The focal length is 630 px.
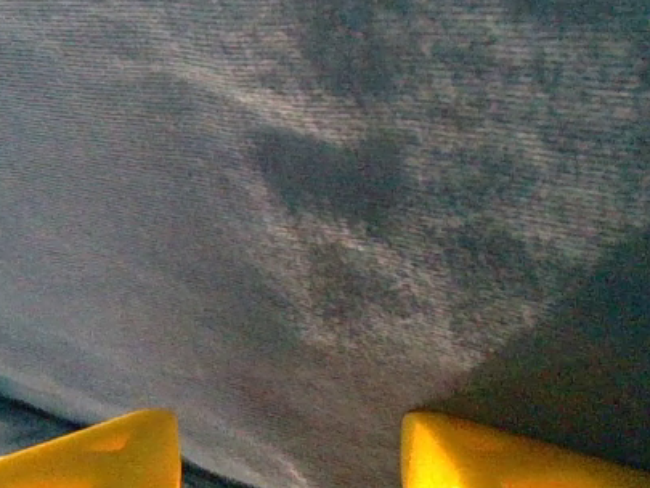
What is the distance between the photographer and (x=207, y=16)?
70 millimetres

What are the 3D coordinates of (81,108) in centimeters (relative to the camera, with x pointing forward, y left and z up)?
(8.8, 3.5, 2.0)

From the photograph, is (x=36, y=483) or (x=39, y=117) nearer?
(x=36, y=483)

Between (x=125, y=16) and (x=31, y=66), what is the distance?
0.073ft

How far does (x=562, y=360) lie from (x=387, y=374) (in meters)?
0.023

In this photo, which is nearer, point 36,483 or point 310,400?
point 36,483

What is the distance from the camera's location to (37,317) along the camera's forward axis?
125mm

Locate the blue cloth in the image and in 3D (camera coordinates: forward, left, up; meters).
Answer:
[249, 55], at (0.070, 0.009, 0.022)

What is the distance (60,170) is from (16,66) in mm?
17

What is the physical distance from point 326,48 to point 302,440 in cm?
6.6

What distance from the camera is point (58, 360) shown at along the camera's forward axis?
0.428 feet

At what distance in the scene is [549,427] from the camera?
0.081 meters

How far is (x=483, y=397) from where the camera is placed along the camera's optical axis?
8.3 centimetres

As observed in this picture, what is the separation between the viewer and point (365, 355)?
0.288 ft

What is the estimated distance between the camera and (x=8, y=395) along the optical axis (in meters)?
0.157

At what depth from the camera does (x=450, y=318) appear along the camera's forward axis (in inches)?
3.08

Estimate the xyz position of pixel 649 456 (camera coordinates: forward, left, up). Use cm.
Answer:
(7.6, -3.7, -2.4)
